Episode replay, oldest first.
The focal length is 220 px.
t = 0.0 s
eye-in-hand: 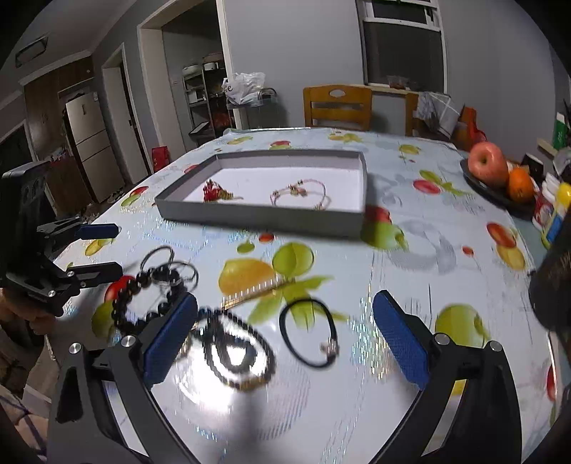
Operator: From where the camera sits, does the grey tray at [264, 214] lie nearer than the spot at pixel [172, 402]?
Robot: no
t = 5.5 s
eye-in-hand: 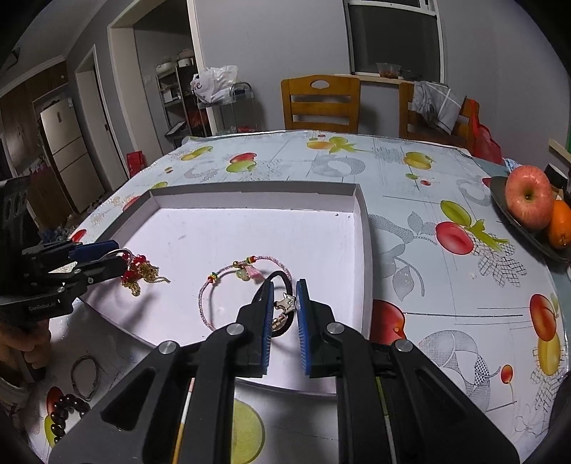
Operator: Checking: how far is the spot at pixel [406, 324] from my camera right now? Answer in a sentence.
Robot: The depth is 0.136 m.
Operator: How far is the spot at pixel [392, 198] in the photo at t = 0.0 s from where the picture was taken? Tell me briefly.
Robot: Close to 0.290 m.
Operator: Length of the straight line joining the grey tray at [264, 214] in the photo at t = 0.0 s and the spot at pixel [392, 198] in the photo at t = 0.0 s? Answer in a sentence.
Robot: That's roughly 0.188 m.
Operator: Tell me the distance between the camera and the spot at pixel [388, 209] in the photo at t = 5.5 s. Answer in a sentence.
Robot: I'd say 0.241 m.
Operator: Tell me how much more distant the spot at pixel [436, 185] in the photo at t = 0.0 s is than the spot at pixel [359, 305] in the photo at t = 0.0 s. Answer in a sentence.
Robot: That's about 0.147 m.
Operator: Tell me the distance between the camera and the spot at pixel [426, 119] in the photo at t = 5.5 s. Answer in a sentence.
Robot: I'd say 0.742 m.
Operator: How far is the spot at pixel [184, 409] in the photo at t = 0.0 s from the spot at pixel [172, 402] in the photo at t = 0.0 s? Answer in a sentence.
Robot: It comes to 0.012 m.
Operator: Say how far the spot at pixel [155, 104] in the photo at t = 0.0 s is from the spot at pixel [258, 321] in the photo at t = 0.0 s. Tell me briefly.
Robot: Close to 2.608 m.
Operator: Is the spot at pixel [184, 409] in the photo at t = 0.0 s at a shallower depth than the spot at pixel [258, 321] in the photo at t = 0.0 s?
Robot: yes
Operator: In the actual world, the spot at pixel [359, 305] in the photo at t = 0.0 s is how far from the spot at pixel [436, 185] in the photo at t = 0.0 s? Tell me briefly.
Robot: Somewhere around 0.295 m.
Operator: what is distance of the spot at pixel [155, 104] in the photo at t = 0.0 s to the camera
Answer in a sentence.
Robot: It's 1.797 m away.
